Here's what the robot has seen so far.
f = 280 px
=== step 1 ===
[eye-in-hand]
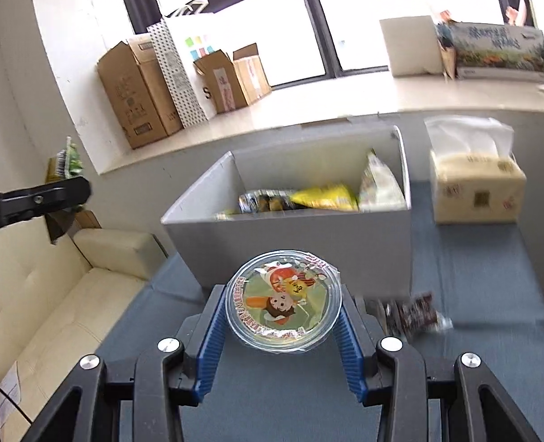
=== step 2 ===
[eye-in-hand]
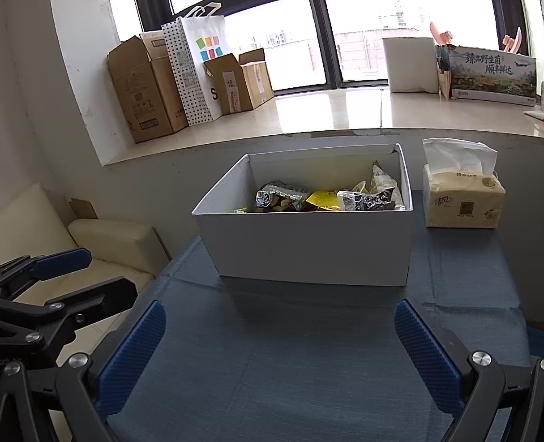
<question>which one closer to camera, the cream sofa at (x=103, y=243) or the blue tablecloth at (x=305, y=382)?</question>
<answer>The blue tablecloth</answer>
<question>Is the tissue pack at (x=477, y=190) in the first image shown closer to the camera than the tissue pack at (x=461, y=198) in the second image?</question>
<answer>Yes</answer>
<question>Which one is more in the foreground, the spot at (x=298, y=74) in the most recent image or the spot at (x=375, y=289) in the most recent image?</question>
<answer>The spot at (x=375, y=289) in the most recent image</answer>
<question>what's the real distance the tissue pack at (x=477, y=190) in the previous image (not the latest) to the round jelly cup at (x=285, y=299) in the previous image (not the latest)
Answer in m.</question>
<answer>0.319 metres</answer>
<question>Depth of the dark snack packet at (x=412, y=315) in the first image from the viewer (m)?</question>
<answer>0.232 metres</answer>
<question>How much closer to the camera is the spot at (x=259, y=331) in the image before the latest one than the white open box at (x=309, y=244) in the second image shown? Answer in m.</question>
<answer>0.235 metres</answer>
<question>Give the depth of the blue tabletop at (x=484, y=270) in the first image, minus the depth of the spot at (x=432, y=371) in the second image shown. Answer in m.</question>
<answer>0.178 metres</answer>
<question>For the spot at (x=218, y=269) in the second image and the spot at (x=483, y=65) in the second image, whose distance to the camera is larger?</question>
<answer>The spot at (x=483, y=65) in the second image</answer>
